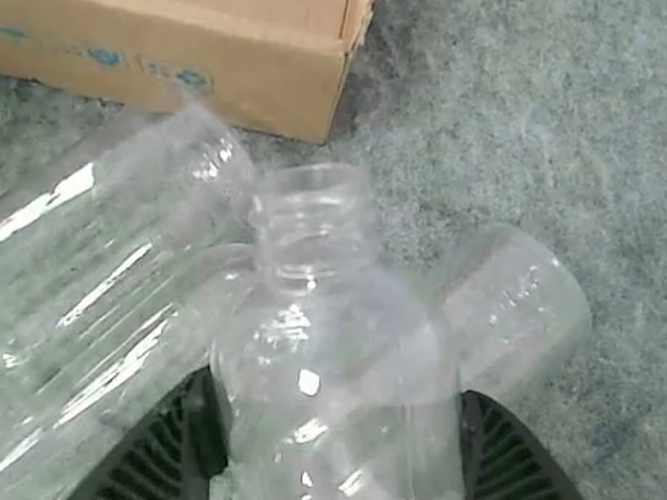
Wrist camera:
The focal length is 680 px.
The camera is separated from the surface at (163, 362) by 0.194 m.
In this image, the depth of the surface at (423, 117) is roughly 0.224 m.
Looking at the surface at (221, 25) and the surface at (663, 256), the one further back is the surface at (663, 256).
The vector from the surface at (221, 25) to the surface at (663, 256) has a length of 0.152 m.
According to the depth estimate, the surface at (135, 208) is 0.203 m from the camera.
